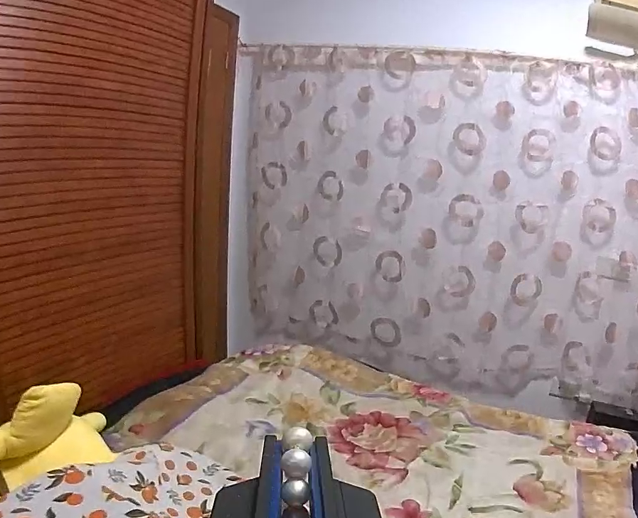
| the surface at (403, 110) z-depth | 195.7 centimeters |
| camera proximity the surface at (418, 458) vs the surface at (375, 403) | the surface at (418, 458) |
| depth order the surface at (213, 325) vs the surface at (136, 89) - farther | the surface at (213, 325) |
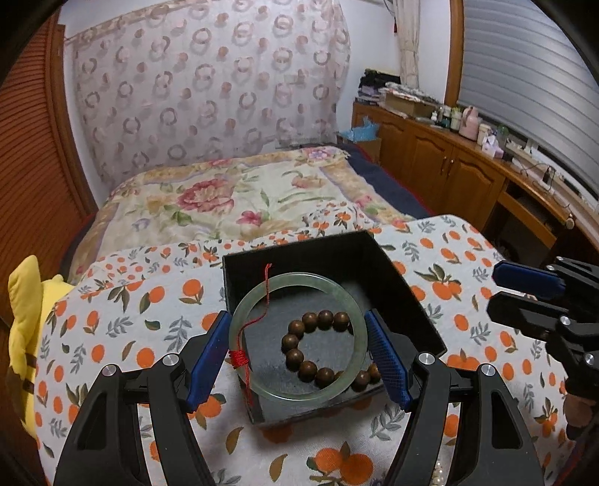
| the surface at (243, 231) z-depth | 71.2 centimeters |
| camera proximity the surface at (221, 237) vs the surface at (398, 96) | the surface at (221, 237) |
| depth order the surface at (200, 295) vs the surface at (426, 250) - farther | the surface at (426, 250) |
